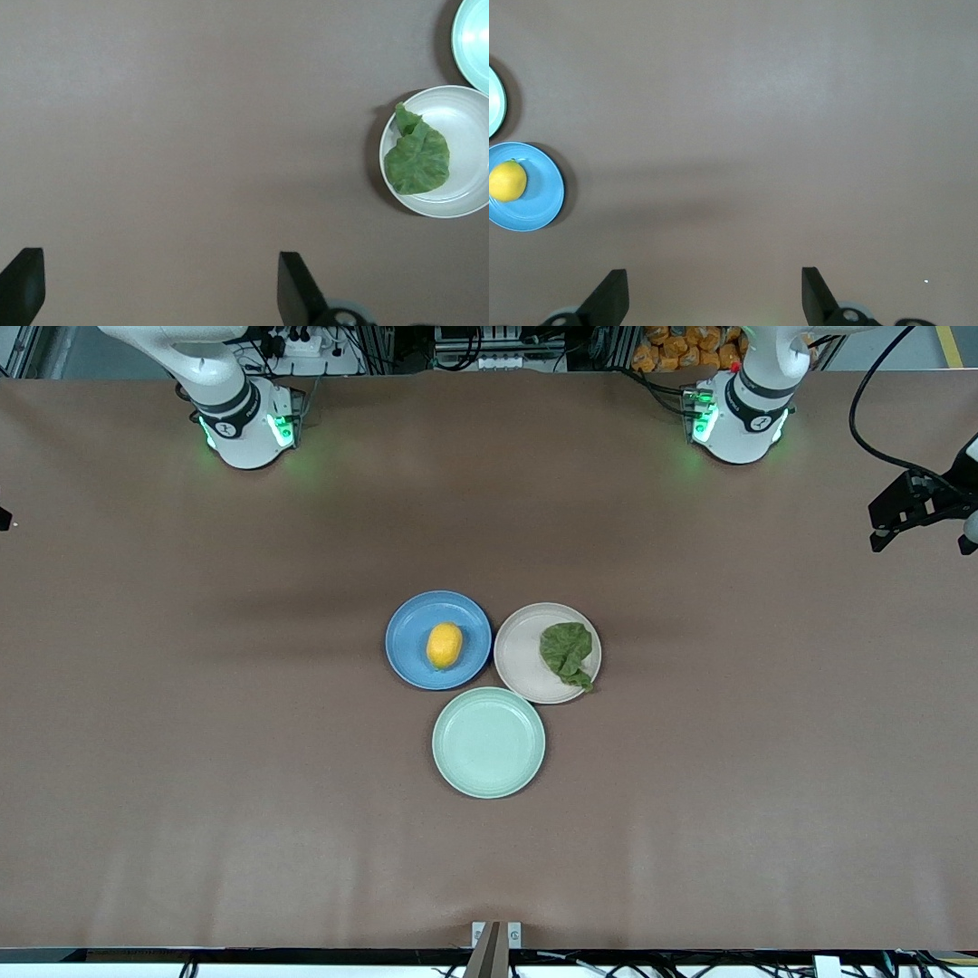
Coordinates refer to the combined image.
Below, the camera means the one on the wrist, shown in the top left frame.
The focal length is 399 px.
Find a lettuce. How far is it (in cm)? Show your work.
Pixel: (418, 159)
Edges: (410, 194), (426, 122)
Size in pixels = sqrt((426 - 410)^2 + (194 - 122)^2) = 74 px
Physical size: about 10.9 cm
Distance = focal length * physical size / size in pixels = 399 * 10.9 / 74 = 58.8 cm
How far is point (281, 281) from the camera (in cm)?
14.5
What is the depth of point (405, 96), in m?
0.602
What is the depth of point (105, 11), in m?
0.613
